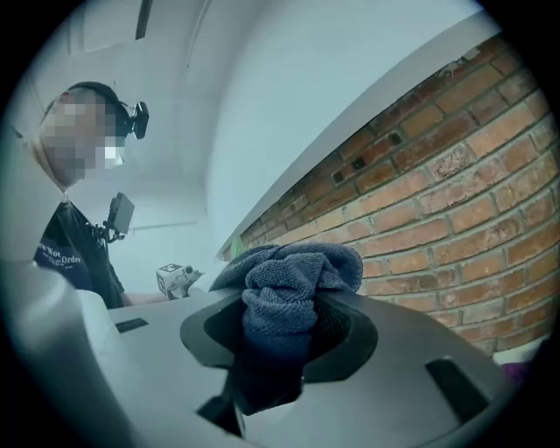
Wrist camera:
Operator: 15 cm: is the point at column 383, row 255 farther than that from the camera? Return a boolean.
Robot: True
